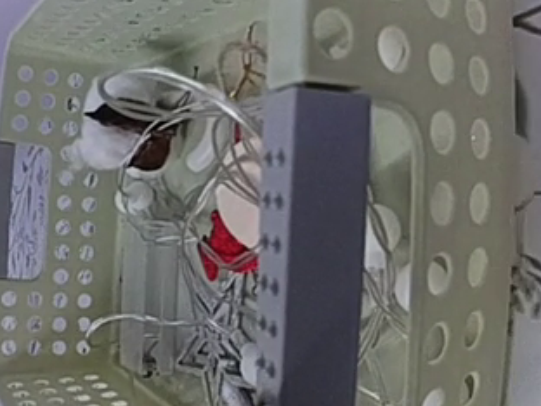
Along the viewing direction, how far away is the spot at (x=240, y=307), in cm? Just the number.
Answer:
24.8
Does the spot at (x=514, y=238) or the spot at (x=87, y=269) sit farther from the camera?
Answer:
spot at (x=87, y=269)
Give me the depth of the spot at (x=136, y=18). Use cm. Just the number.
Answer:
25.9
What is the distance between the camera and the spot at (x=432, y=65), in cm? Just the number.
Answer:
11.2
